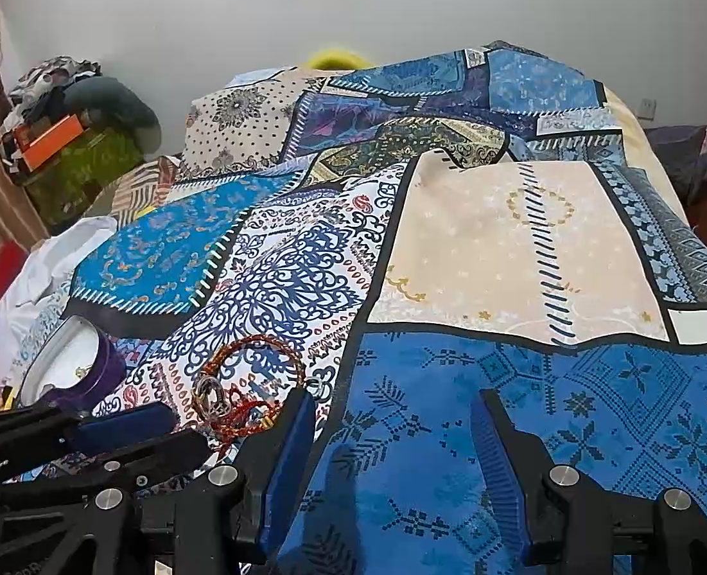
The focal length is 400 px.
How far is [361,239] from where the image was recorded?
0.826ft

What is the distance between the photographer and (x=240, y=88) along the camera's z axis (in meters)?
0.658

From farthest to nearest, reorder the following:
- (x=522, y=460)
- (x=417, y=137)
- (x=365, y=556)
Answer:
(x=417, y=137), (x=365, y=556), (x=522, y=460)

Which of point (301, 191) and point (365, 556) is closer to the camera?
point (365, 556)

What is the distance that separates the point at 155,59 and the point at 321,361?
177.7cm

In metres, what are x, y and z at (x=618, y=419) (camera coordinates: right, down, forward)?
(0.109, 0.055, 0.131)

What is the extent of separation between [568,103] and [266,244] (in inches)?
20.69

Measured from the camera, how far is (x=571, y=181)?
29.4 centimetres

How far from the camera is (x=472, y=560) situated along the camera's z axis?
0.328 feet

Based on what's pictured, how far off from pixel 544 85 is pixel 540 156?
0.712 ft

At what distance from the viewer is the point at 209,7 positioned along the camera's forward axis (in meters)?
1.192

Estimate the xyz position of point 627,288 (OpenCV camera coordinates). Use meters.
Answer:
(0.156, -0.001, 0.189)

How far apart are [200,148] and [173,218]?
0.292 m

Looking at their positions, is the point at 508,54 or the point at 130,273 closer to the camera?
the point at 130,273

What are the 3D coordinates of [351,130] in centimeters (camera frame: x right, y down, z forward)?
(-0.7, -26.8, 64.2)

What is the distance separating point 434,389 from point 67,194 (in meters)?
1.785

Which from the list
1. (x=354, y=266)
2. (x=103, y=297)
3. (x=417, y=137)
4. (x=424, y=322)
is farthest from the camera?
(x=417, y=137)

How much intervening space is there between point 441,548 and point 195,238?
1.145 feet

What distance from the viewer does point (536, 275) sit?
223 millimetres

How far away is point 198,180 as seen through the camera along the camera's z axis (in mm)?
633

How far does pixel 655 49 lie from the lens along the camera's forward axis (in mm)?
971

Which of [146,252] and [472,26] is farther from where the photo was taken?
[472,26]

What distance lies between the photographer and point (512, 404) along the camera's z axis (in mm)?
152
